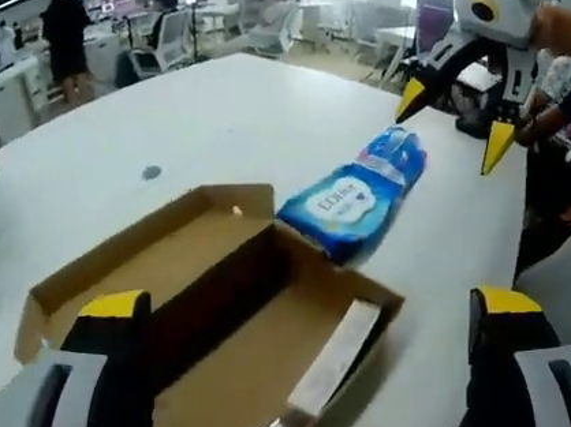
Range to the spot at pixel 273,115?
667 mm
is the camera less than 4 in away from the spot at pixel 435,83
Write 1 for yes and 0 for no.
0
